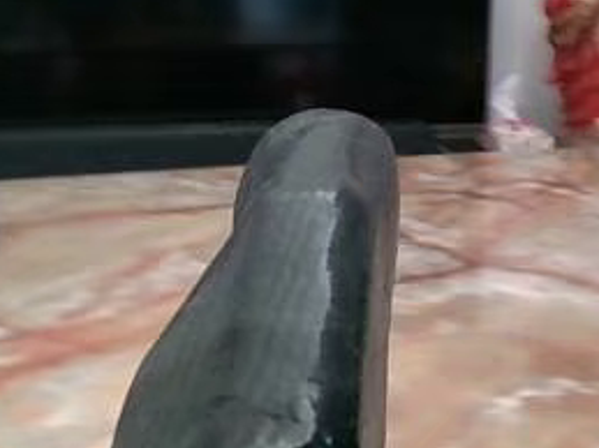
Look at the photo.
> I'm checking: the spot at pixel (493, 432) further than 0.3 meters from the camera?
Yes
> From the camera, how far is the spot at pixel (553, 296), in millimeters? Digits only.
629
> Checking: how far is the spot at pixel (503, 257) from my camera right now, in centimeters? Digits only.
70.4
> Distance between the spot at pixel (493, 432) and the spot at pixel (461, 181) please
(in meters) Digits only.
0.470
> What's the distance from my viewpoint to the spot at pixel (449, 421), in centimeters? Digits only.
48.2
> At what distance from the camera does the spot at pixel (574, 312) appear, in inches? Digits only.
23.8
